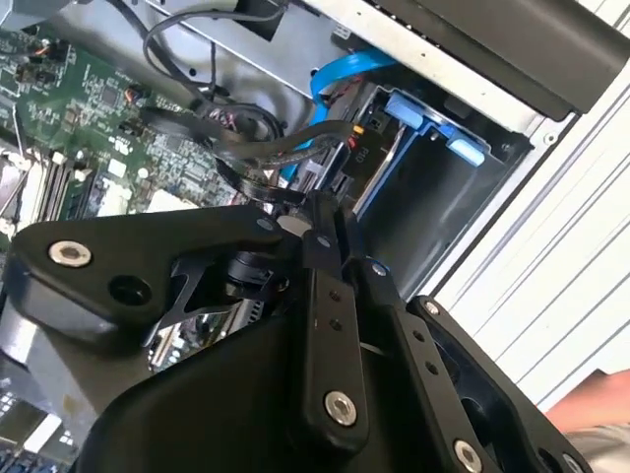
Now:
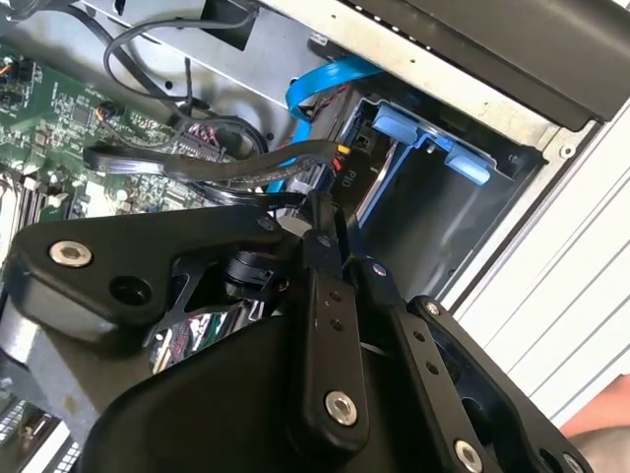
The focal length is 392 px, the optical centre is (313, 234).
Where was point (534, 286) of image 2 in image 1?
[523, 277]
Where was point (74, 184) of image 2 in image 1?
[99, 160]
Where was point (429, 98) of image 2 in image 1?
[435, 88]
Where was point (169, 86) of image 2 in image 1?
[193, 73]
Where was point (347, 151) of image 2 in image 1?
[362, 131]
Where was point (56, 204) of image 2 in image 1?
[81, 178]
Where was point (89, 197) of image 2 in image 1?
[111, 174]
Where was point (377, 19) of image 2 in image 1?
[393, 17]
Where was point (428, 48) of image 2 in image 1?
[437, 45]
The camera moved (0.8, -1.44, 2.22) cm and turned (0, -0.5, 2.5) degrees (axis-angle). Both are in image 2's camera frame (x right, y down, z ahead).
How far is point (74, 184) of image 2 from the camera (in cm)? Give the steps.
Match in image 1: (99, 160)
Lens distortion: small
Without the rotation = (99, 160) rotated by (0, 0.5, -2.5) degrees = (100, 170)
Disparity in x = 100 - 74 = 26 px
Pixels from centre = 100 - 313 = -213 px
Depth = (focal length * move right - pixels from centre * move ahead) / disparity = (392 * 0.8 - (-213) * 2.22) / 26 = (313.6 - (-472.86)) / 26 = 786.46 / 26 = 30.2 cm
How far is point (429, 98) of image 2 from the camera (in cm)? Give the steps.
Match in image 1: (435, 88)
Lens distortion: small
Without the rotation = (435, 88) rotated by (0, 0.5, -2.5) degrees = (432, 82)
Disparity in y = 82 - 98 = -16 px
Pixels from centre = 82 - 234 = -152 px
Depth = (focal length * move down - pixels from centre * move ahead) / disparity = (392 * (-1.44) - (-152) * 2.22) / (-16) = (-564.48 - (-337.44)) / (-16) = -227.04 / (-16) = 14.2 cm
